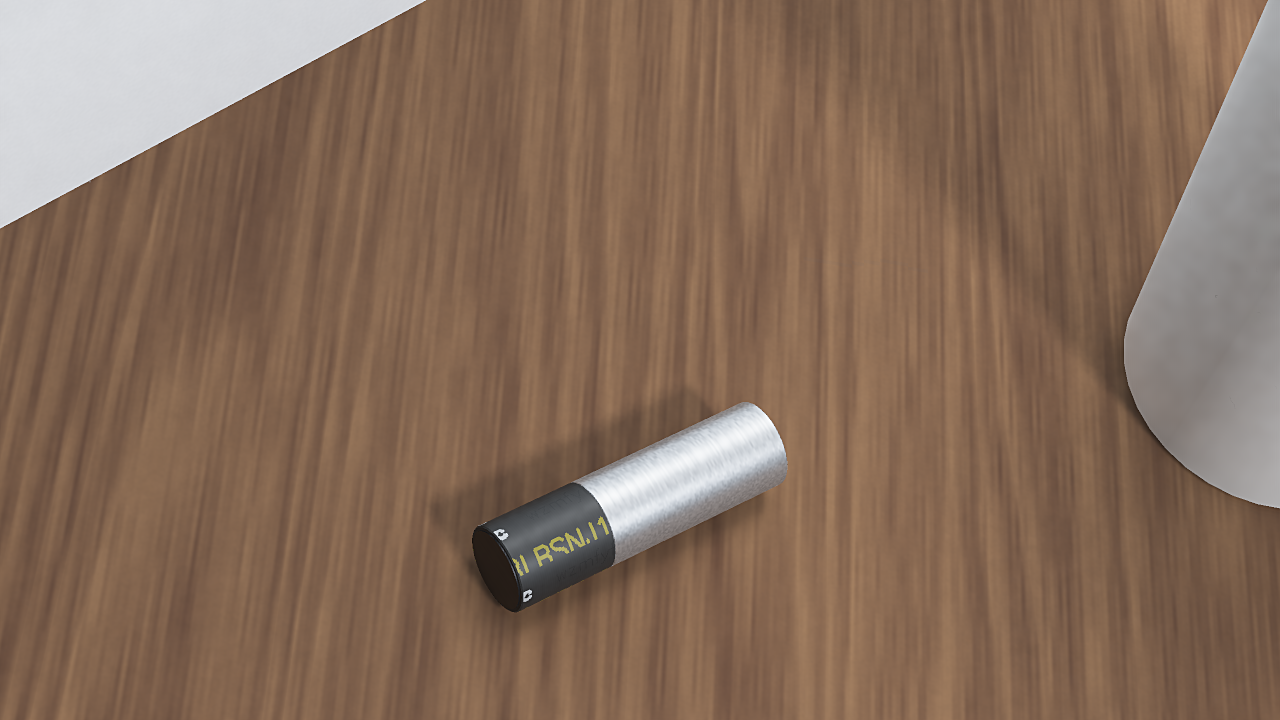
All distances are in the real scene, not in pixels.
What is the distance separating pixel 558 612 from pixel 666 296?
0.063 metres

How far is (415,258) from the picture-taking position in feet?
1.525

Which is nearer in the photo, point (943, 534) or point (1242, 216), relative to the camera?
point (1242, 216)

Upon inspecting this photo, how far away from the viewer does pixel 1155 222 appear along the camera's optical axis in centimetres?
50.0

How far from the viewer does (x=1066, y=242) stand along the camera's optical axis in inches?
19.44

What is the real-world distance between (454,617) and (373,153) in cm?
8.6

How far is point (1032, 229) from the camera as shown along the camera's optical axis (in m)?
0.494

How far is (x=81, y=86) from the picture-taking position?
0.436 meters

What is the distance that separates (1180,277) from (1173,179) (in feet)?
0.194

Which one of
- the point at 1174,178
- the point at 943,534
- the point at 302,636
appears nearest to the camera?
the point at 302,636

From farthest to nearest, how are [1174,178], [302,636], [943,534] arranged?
[1174,178]
[943,534]
[302,636]

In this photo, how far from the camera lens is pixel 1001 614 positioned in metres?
0.451

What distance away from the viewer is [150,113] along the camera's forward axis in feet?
1.501

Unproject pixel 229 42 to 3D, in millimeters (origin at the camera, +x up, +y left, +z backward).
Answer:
(51, 66, -458)

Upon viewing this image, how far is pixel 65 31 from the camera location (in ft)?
1.383

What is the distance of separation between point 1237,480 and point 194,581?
170 mm

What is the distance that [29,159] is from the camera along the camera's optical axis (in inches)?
17.41

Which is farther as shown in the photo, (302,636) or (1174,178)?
(1174,178)

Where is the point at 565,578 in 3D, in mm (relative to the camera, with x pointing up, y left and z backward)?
(-33, 11, -429)

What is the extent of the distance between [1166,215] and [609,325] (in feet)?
0.348

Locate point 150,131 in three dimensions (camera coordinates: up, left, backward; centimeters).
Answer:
(3.7, 7.9, -46.2)

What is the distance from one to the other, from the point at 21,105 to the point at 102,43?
0.015 meters

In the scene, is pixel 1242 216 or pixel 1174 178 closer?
pixel 1242 216
